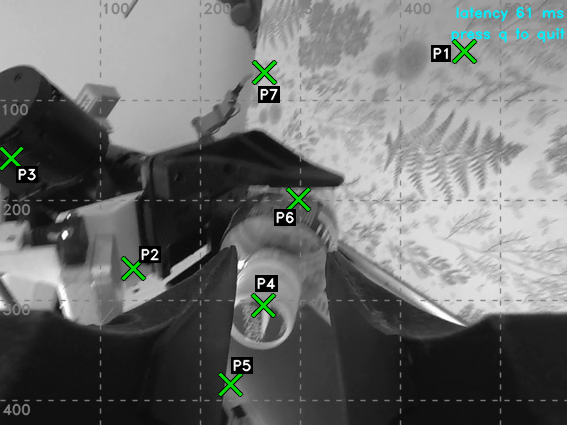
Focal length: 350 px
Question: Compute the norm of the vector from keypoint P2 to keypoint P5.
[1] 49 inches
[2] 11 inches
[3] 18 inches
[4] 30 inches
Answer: 4

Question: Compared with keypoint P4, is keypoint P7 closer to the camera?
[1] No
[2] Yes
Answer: 1

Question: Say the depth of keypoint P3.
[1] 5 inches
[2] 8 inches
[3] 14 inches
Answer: 2

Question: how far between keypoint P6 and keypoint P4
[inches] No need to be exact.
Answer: 3 inches

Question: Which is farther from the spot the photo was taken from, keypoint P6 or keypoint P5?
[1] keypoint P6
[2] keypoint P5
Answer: 2

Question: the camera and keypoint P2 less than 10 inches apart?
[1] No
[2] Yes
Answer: 2

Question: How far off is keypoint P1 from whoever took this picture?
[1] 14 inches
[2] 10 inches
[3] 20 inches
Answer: 1

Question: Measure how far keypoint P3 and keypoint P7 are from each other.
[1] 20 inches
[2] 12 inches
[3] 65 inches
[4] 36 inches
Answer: 1

